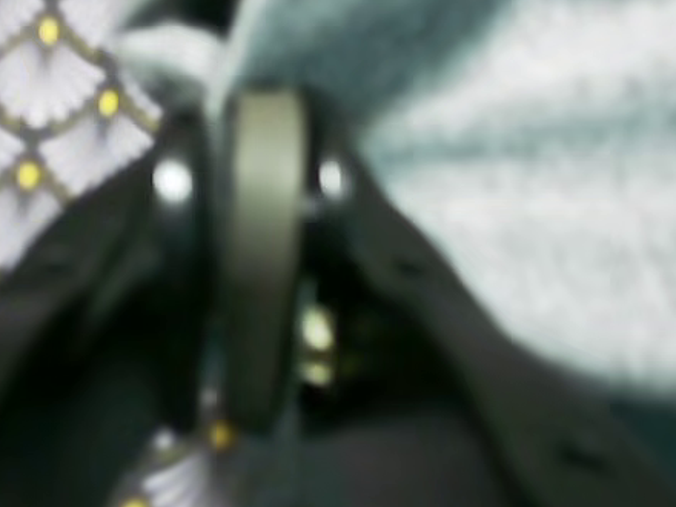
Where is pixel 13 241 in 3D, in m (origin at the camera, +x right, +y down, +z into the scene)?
(-0.083, -0.003, 0.203)

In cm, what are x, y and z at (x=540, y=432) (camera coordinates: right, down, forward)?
(1.5, 1.4, 6.9)

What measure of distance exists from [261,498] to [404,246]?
10.6 cm

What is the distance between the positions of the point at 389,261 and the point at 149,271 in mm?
27

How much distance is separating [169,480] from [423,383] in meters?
0.123

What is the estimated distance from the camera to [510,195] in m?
0.166

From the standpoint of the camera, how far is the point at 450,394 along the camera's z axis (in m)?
0.075

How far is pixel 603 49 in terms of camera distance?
164 mm

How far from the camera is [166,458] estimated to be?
0.189 m

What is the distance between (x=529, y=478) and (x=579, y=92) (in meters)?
0.115

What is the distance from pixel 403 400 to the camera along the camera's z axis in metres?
0.084

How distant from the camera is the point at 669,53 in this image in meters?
0.162

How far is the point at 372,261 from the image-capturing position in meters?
0.089

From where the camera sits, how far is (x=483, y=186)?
0.547 ft

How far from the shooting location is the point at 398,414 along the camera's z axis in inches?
3.35

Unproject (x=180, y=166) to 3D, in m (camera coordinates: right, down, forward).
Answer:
(-0.019, -0.010, 0.098)
